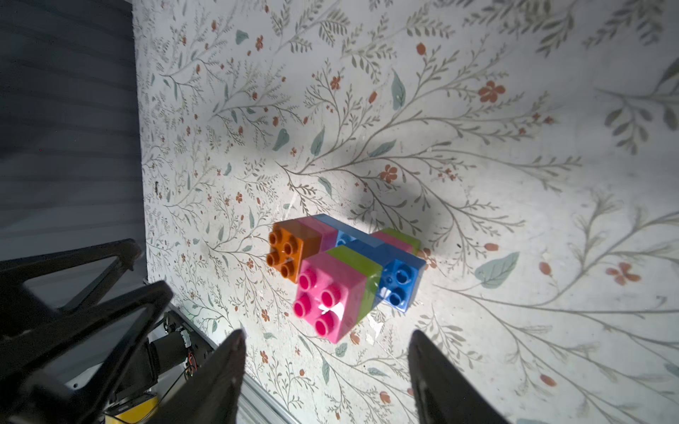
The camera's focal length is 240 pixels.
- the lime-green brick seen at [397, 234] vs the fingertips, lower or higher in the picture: Higher
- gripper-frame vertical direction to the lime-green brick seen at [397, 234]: Down
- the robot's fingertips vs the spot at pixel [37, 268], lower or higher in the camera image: Lower
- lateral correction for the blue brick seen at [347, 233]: Right
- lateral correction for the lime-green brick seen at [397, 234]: Right
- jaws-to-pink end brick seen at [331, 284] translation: Left: 0.0 cm / up: 0.3 cm / forward: 2.7 cm
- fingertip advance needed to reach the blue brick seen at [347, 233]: 9.0 cm
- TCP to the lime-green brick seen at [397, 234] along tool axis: 11.1 cm
